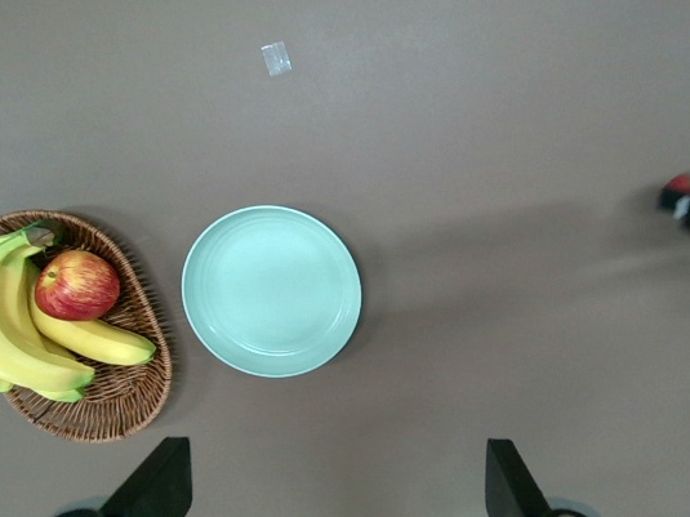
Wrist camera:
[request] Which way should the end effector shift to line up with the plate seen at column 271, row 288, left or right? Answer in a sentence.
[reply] To bring the tool in line with the plate seen at column 271, row 288, nudge it left.
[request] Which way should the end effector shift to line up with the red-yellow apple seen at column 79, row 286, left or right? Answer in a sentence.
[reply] To bring the tool in line with the red-yellow apple seen at column 79, row 286, nudge it left.
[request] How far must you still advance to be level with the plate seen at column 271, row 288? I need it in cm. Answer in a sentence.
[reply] Along where the gripper points, the separation between its tips and the plate seen at column 271, row 288 is 41 centimeters.
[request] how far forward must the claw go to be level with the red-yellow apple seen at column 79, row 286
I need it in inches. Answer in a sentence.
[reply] The gripper's remaining advance to be level with the red-yellow apple seen at column 79, row 286 is 13 inches.
